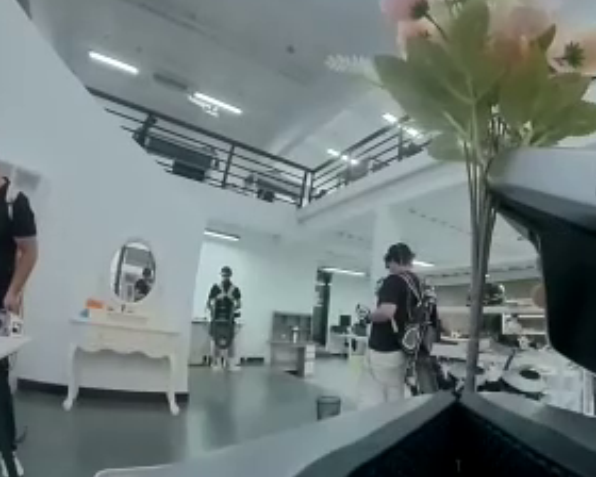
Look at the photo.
How far away does the point at (273, 130) sit from the point where this was shot in m? A rough figure will do.
The point at (273, 130) sits 8.1 metres from the camera.
For this image, is the camera closer to the point at (318, 56) or not, when compared with the point at (158, 356)?
no
Depth estimate for the point at (282, 135), please. (in m) A rough figure will do.
Seen from the camera, the point at (282, 135) lies at a depth of 7.9 metres.
I need to know which of the point at (526, 380) and the point at (171, 401) is farther from the camera.
Comparing the point at (171, 401) and the point at (526, 380), the more distant object is the point at (171, 401).
So how far is the point at (526, 380) from the point at (318, 56) in m? A rough figure will do.
A string stretched from the point at (526, 380) to the point at (318, 56) would measure 6.0 metres.
Calculate the distance from the point at (273, 130) to the point at (282, 135). (in m) A rough figure will do.
Measured point to point, the point at (273, 130) and the point at (282, 135) are 0.3 metres apart.
